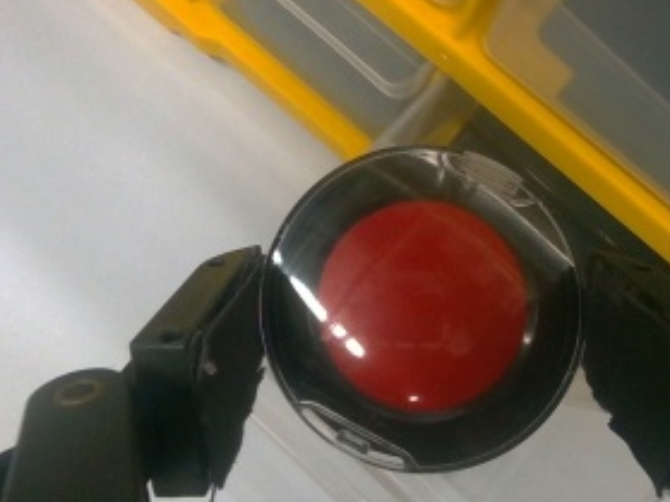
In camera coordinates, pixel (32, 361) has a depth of 22.7 centimeters.
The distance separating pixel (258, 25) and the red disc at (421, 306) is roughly 17.7 centimeters.
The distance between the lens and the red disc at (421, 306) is 8.2 centimeters.
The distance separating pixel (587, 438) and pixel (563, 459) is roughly 1.5 centimeters.
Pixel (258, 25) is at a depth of 22.0 centimeters.
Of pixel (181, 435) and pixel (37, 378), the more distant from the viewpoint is pixel (37, 378).
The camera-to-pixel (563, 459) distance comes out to 22.8 centimeters.
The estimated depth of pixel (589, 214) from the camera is 21.8 centimeters.
